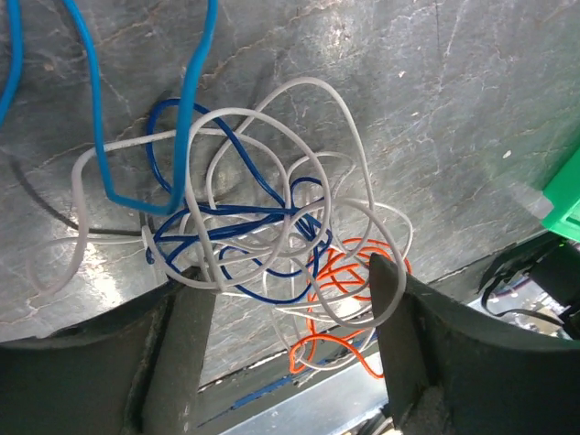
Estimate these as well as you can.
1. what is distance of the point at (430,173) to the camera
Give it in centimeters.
Somewhere near 20.4 cm.
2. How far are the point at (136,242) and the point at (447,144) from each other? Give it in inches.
approx 6.4 in
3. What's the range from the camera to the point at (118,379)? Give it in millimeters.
About 67 mm from the camera.
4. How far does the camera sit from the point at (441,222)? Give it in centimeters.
Roughly 25.8 cm from the viewpoint.
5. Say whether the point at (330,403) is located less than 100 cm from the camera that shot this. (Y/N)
Y
